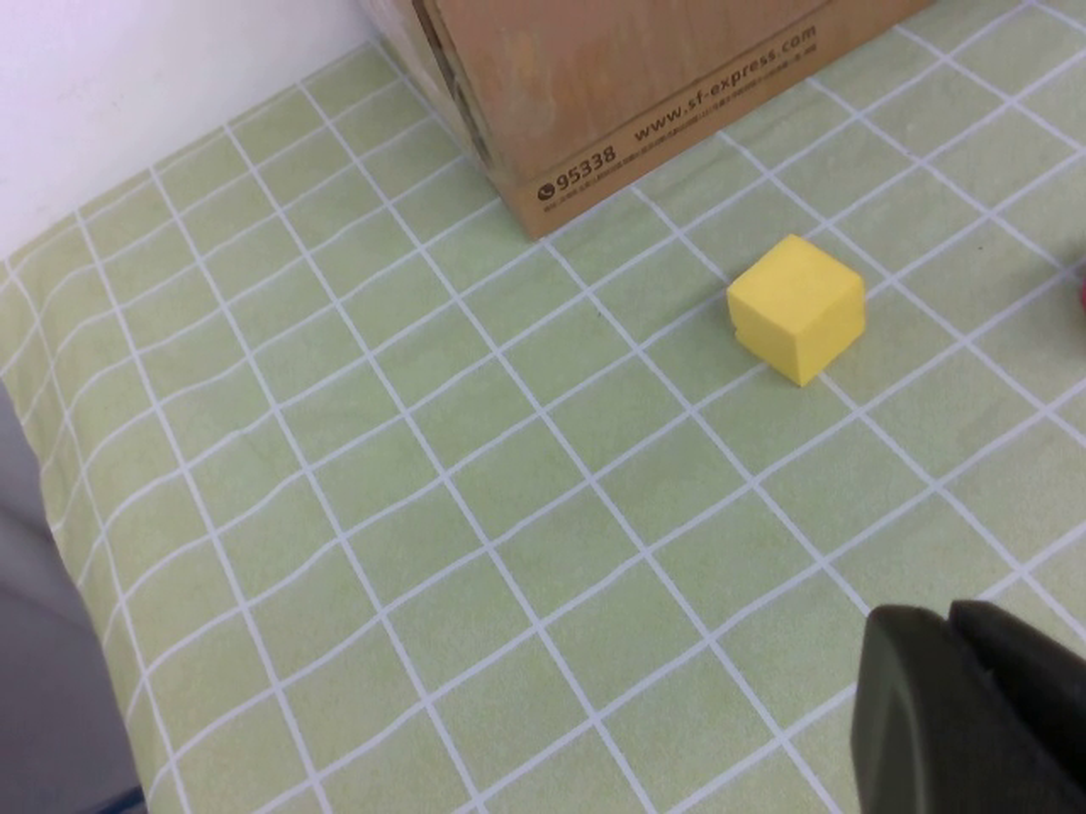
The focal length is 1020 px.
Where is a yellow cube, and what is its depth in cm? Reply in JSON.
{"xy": [798, 309], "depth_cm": 37.9}
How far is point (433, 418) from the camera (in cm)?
44.2
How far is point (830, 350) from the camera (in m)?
0.40
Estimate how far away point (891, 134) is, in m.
0.46
